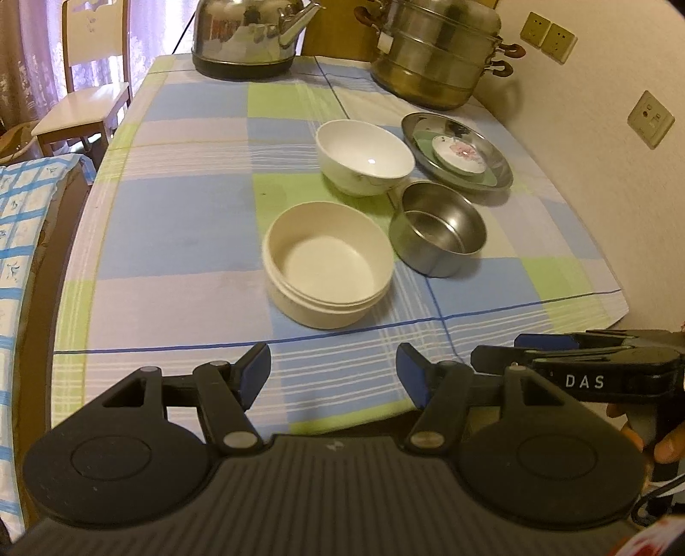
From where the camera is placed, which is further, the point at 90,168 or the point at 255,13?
the point at 90,168

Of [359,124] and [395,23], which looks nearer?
[359,124]

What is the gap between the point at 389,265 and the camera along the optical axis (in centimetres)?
28.0

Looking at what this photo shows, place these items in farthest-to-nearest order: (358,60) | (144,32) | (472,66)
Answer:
(144,32) > (358,60) > (472,66)

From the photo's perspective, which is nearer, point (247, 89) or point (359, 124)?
point (359, 124)

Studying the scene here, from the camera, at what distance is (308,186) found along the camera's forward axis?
0.38m

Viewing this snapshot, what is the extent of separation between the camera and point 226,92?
48.4 cm

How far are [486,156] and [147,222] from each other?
54.4 cm

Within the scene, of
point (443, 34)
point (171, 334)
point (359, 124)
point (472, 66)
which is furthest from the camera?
point (472, 66)

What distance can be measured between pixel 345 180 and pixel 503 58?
0.71m

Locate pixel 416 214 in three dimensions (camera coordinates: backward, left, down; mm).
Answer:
(-388, -103, -71)

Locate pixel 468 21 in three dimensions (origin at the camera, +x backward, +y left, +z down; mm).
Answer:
(-430, -258, -481)

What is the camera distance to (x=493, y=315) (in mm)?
332

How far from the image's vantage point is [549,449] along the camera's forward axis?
4.8 centimetres

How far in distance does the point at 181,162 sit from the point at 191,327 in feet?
0.75

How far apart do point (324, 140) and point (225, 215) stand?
0.15 metres

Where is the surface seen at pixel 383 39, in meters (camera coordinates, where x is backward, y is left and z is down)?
(-0.533, -0.104, -0.486)

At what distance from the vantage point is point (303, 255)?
0.32 meters

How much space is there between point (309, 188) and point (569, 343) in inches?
12.78

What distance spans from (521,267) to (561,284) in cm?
8.7

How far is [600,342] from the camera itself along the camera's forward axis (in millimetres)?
169

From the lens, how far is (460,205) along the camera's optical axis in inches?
14.56

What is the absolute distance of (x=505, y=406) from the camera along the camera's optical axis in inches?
2.68
